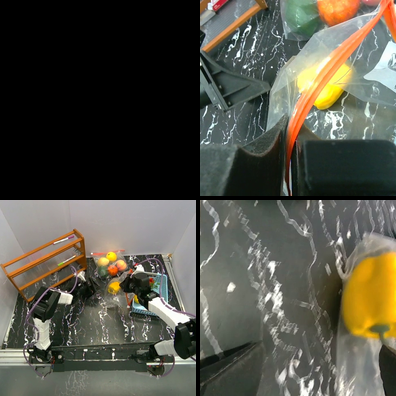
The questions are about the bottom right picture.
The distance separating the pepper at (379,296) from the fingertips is 8.0 centimetres.
